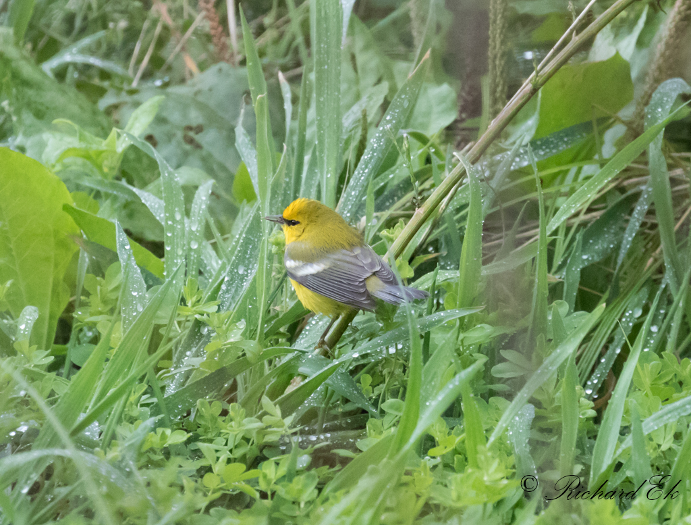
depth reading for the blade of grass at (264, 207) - 53.0 centimeters
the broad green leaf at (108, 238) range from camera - 59.2 centimeters
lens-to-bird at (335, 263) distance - 56.2 centimeters
